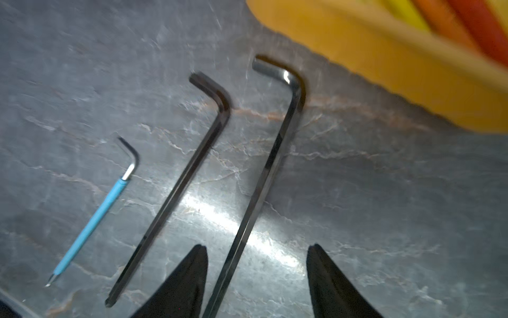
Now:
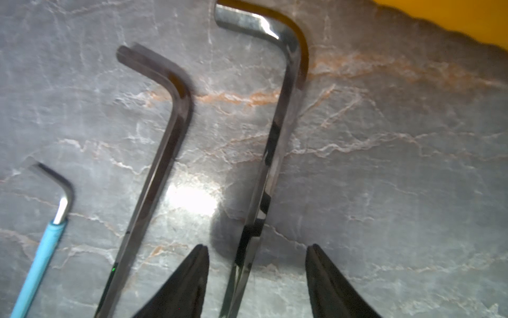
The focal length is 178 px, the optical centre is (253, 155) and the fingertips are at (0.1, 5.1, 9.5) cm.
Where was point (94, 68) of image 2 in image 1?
[171, 83]
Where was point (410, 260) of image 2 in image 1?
[365, 242]
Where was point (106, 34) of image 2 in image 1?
[182, 64]
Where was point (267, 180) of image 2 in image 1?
[270, 170]
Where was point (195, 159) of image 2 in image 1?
[225, 149]
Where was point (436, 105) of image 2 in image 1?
[385, 136]
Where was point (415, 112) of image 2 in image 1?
[372, 139]
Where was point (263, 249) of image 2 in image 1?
[262, 220]
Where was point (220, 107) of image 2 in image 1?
[246, 118]
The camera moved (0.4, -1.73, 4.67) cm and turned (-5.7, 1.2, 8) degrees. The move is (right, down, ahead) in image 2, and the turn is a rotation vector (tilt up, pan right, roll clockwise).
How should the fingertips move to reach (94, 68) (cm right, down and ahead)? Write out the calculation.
In image 1: (171, 83)
Lens distortion: small
With the camera's turn undone = (171, 83) rotated by (5.7, -1.2, -8) degrees = (152, 74)
Disparity in x = 152 - 94 = 58 px
Pixels from centre = 152 - 253 = -101 px
Depth = (focal length * move right - pixels from centre * move ahead) / disparity = (178 * 0.4 - (-101) * 4.67) / 58 = (71.2 - (-471.67)) / 58 = 542.87 / 58 = 9.4 cm
Right of the camera ~ -8.4 cm
Down from the camera ~ -4.3 cm
Offset = (right, down, depth) - fingertips = (-8.4, -4.3, 9.4) - (0.1, 5.1, 9.5) = (-8.5, -9.4, -0.1) cm
Between the fingers? no
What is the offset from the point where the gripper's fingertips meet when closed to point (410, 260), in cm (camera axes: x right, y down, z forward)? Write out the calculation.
In image 1: (365, 242)
Lens distortion: small
With the camera's turn undone = (365, 242) rotated by (5.7, -1.2, -8) degrees = (365, 205)
Disparity in y = 205 - 260 = -55 px
Pixels from centre = 205 - 155 = 50 px
Depth = (focal length * move down - pixels from centre * move ahead) / disparity = (178 * (-1.73) - 50 * 4.67) / (-55) = (-307.94 - 233.5) / (-55) = -541.44 / (-55) = 9.8 cm
Right of the camera ~ 8.7 cm
Down from the camera ~ 5.4 cm
Offset = (right, down, depth) - fingertips = (8.7, 5.4, 9.8) - (0.1, 5.1, 9.5) = (8.6, 0.3, 0.3) cm
Between the fingers? no
